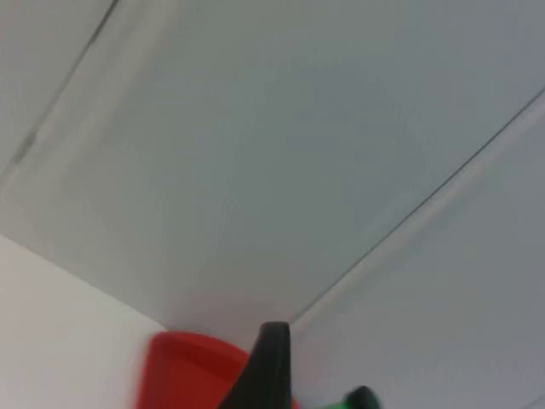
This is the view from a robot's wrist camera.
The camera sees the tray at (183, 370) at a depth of 0.657 meters.
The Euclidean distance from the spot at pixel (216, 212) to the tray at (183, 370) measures 0.214 meters.
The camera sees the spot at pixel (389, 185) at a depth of 0.572 meters.
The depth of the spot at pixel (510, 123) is 0.529 meters.
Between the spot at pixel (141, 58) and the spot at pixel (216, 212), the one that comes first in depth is the spot at pixel (141, 58).
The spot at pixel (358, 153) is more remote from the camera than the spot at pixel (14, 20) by 0.078 meters.
